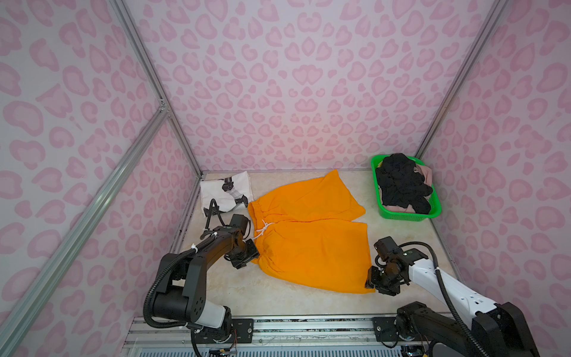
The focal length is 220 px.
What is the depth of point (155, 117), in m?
0.883
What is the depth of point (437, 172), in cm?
105.9
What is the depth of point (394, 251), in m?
0.686
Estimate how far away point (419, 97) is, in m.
0.952
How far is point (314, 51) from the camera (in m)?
0.830
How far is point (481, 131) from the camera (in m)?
0.814
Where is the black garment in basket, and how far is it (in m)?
(401, 186), 1.020 m
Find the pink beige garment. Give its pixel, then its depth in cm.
(427, 172), 105.5 cm
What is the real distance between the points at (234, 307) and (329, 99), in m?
0.913
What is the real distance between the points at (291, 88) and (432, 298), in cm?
98.3
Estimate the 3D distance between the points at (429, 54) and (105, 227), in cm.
125.7
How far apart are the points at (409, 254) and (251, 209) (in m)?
0.670
